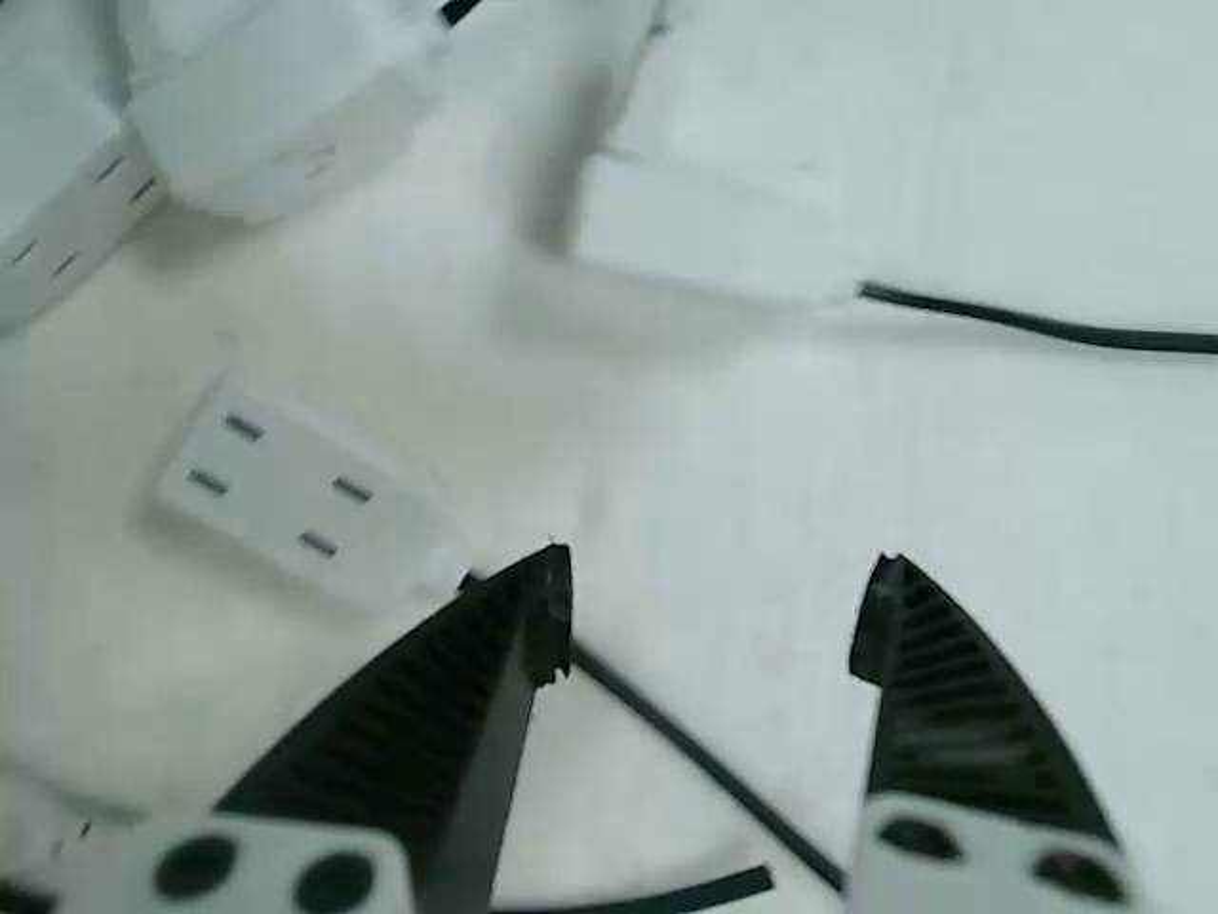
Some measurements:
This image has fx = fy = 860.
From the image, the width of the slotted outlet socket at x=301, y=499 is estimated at 0.032 metres.
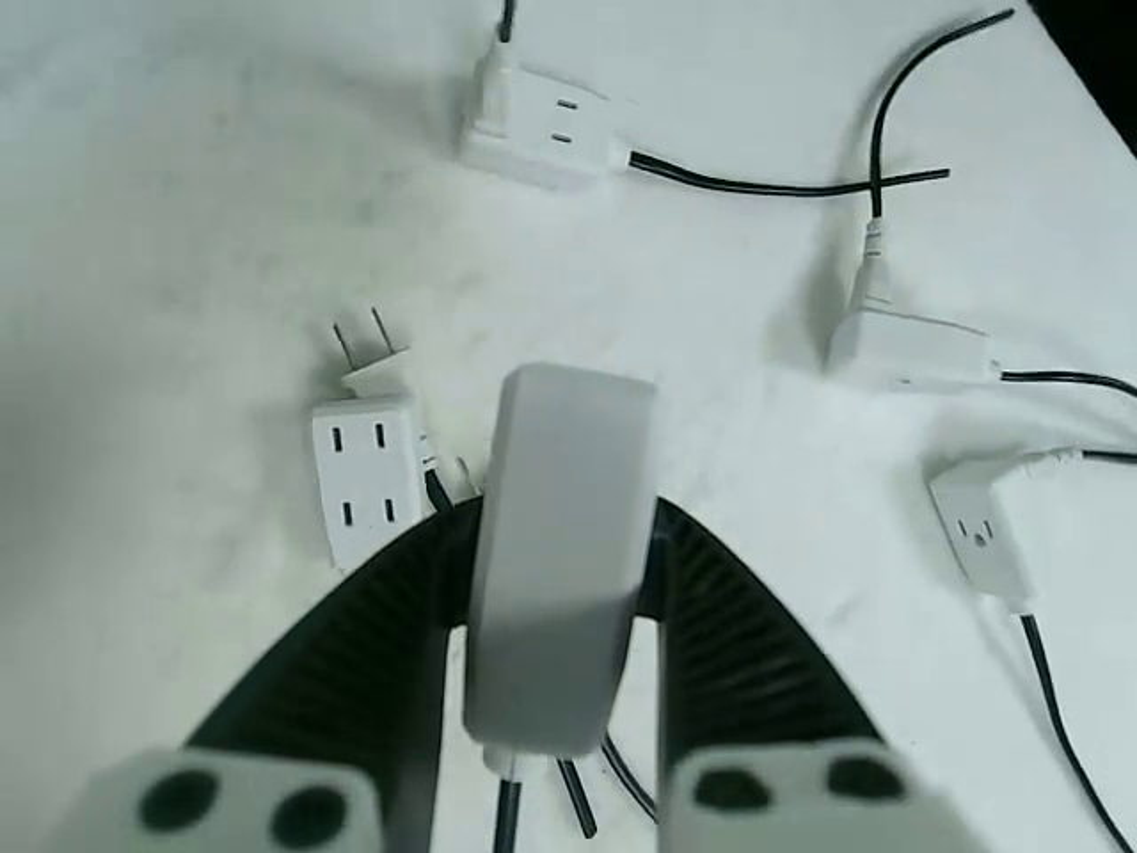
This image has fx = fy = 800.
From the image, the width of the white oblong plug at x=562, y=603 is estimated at 0.024 metres.
